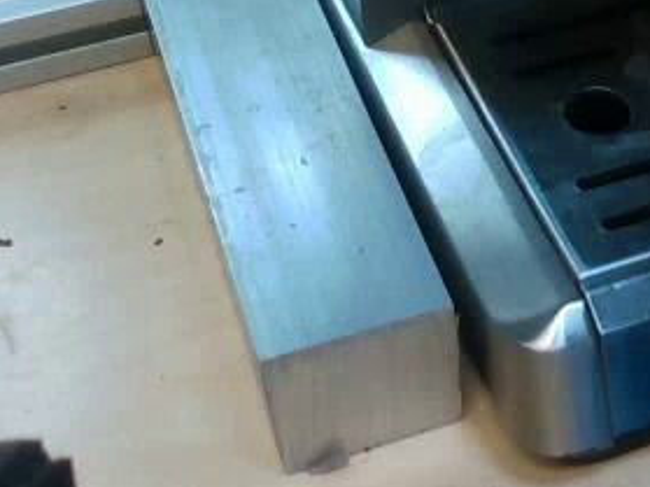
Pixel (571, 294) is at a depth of 34.7 cm.
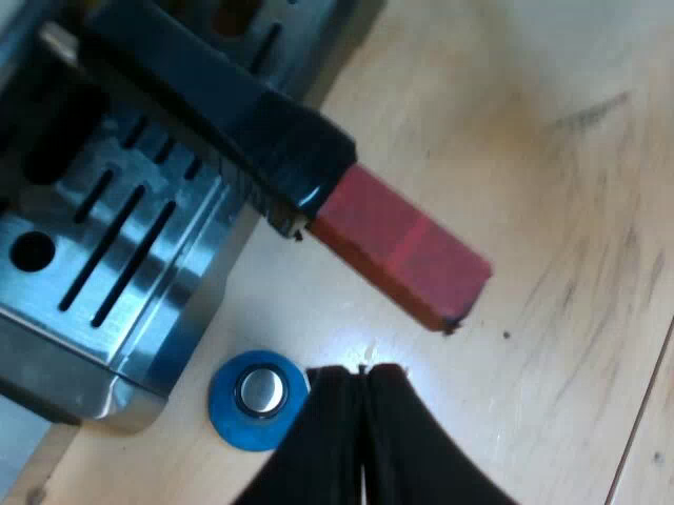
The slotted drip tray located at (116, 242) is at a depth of 28.9 cm.
